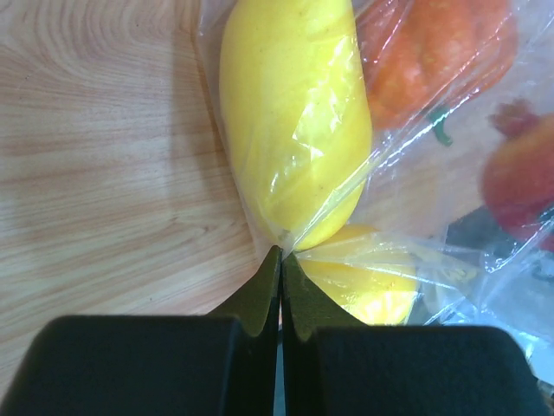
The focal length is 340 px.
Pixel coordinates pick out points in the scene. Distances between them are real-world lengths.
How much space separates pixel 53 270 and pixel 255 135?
0.093 m

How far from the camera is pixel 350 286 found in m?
0.159

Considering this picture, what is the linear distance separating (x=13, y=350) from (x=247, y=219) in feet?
0.352

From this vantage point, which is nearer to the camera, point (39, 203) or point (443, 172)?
point (39, 203)

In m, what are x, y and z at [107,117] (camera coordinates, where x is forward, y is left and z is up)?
(0.126, 0.066, 0.035)

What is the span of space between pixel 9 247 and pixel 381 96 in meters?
0.179

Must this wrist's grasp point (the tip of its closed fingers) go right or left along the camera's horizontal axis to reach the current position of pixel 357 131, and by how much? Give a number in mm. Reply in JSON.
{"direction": "right", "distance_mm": 33}

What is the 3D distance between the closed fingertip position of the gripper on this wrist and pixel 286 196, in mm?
29

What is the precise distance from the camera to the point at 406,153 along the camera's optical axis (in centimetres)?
23.0

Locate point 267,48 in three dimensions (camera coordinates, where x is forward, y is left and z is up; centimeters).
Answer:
(12.2, 0.6, 5.9)

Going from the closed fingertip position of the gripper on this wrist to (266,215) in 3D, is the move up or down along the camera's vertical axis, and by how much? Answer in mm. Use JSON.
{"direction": "up", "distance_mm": 18}

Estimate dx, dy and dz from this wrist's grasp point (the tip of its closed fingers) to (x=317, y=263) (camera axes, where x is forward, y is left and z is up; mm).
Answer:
(9, -17, -5)

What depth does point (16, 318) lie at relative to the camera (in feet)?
0.407

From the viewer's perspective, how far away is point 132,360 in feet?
0.099

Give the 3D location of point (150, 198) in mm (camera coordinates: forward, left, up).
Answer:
(144, 57, 5)

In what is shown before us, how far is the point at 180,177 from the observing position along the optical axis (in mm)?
150

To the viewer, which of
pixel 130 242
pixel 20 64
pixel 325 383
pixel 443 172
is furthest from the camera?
pixel 443 172

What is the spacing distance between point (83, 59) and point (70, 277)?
8.2cm

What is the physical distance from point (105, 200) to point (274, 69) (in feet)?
0.273

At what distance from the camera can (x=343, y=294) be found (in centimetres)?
15.6

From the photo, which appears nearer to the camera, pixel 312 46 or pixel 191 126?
pixel 312 46

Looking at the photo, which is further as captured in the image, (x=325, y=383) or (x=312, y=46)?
(x=312, y=46)

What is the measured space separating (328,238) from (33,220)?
120mm

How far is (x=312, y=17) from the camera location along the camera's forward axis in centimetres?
12.1

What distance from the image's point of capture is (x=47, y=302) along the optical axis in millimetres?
129

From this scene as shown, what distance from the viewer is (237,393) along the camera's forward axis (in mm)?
37

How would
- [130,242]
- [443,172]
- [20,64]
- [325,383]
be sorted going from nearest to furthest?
[325,383] → [20,64] → [130,242] → [443,172]
